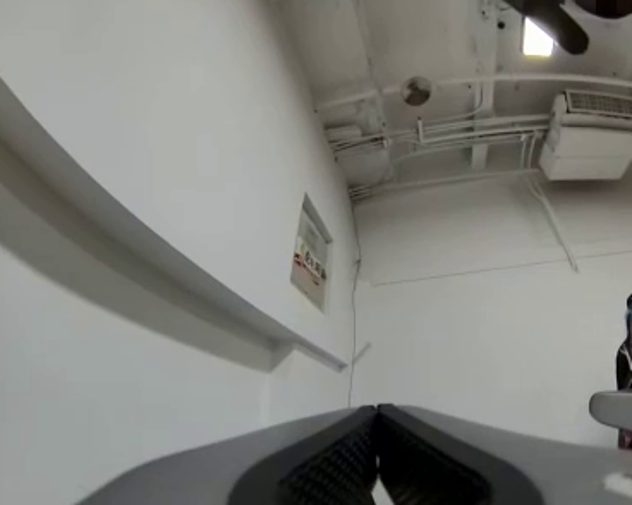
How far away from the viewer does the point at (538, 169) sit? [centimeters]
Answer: 176.9 cm.
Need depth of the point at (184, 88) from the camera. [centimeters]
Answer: 64.0 cm.
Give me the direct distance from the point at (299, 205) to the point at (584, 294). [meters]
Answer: 2.048 m.
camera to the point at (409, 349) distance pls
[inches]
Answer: 61.7 in.
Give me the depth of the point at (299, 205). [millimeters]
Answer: 1283 mm.
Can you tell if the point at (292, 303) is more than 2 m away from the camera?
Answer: Nope.
